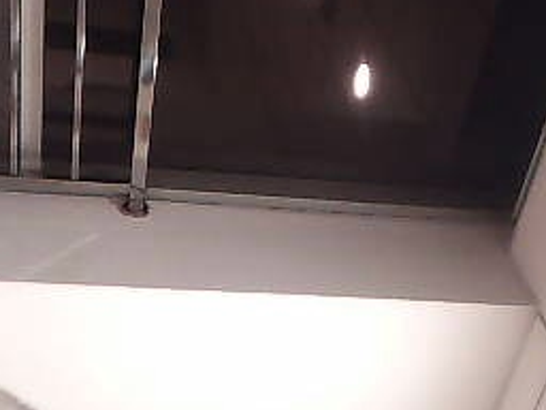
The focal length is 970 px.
Operator: What's the depth to point (370, 280)? [meters] No need to be exact. Leave out the unit.
Robot: 3.3
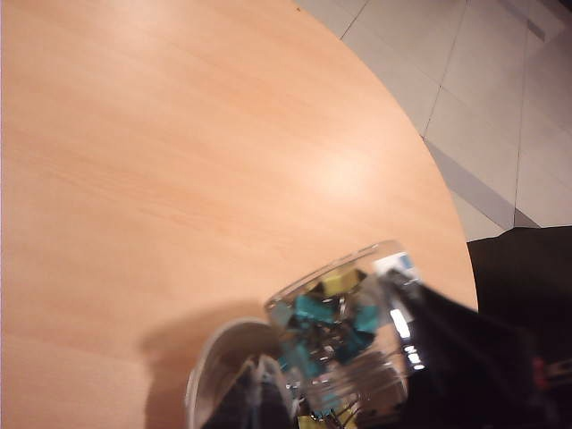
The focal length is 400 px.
Operator: What's the depth to point (550, 99)? [meters] No need to be exact. Leave out the unit.
Robot: 2.9
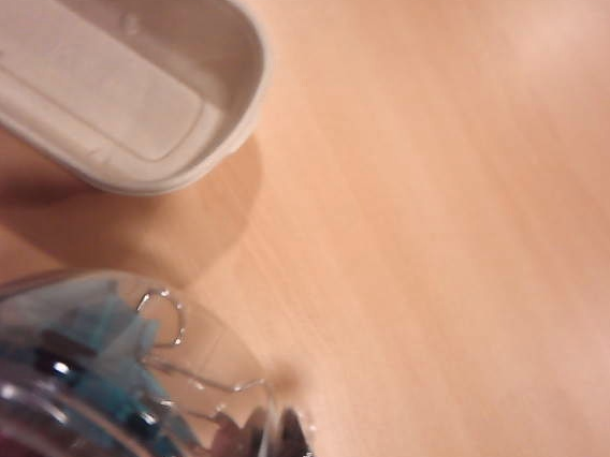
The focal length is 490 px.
Operator: What's the depth to point (315, 134)? [meters] No need to be exact. Leave out the unit.
Robot: 0.3
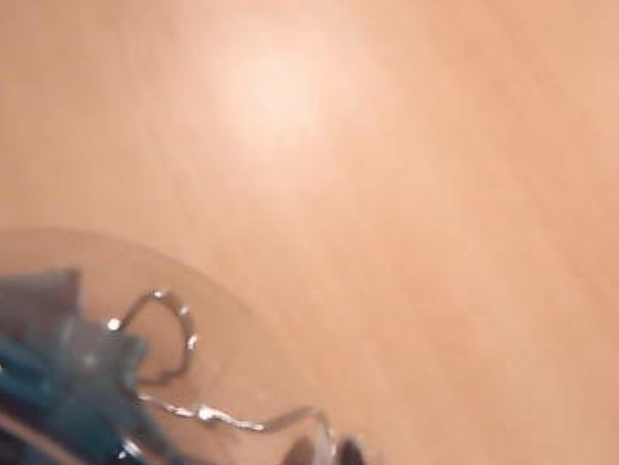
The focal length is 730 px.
Operator: What's the depth to point (191, 238)? [meters] No need to be exact. Leave out the unit.
Robot: 0.4
